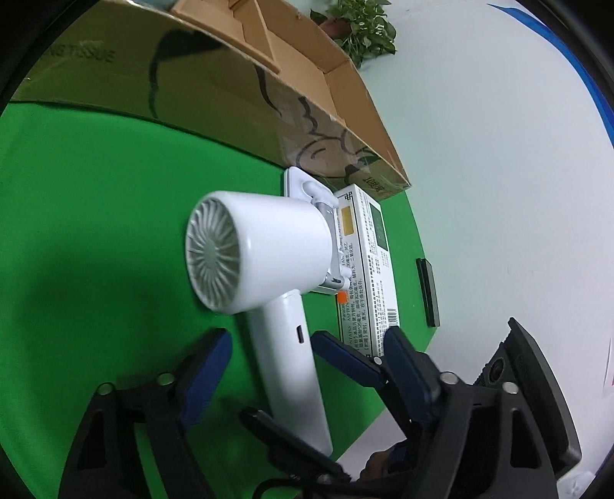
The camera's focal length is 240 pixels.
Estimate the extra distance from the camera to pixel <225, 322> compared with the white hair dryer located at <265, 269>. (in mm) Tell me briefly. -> About 27 mm.
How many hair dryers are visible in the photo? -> One
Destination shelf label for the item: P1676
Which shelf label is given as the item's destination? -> The item's destination shelf label is P1676.
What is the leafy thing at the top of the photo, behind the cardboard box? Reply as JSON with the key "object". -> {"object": "plant"}
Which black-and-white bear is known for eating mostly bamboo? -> The giant panda
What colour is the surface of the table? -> Green
